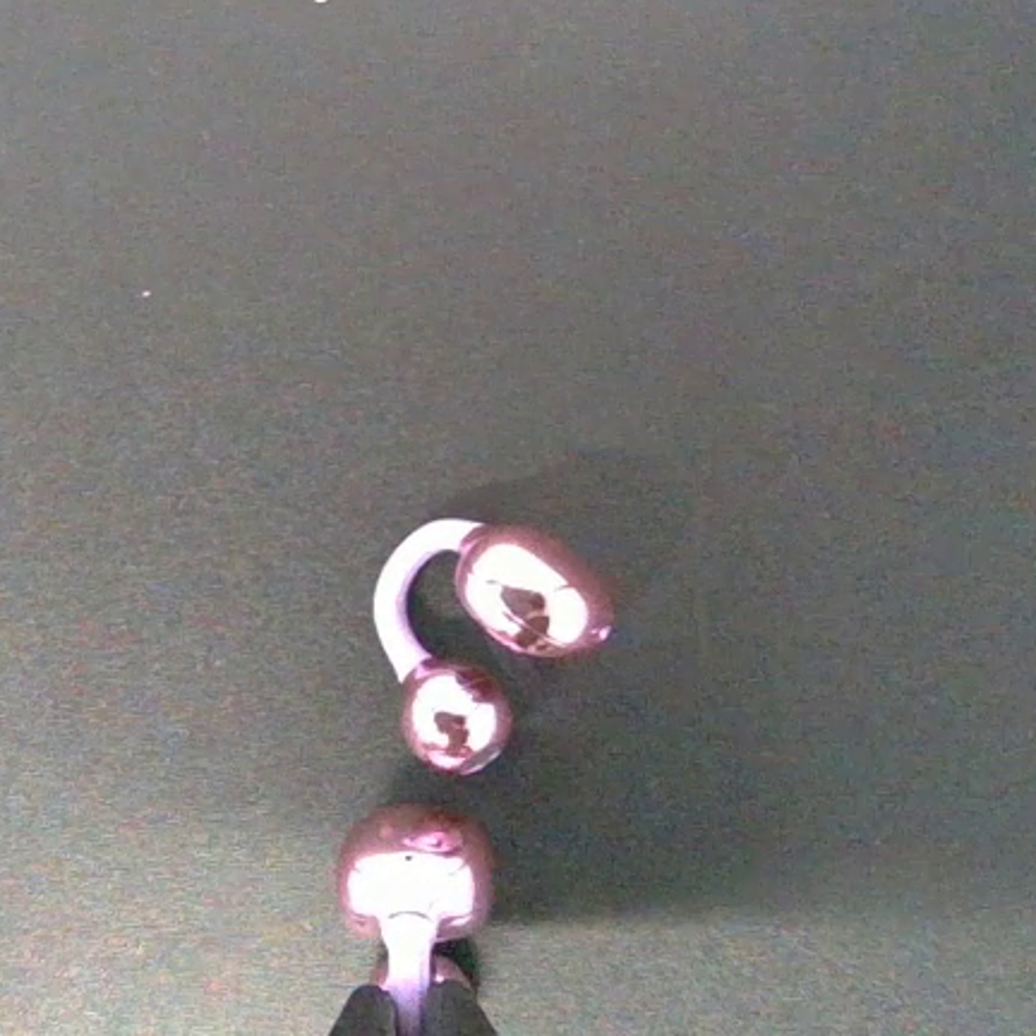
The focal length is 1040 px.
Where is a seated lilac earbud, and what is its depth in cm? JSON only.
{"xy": [413, 854], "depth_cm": 11.6}
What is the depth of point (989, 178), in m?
0.129
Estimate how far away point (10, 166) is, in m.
0.147
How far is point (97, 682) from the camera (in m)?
0.136
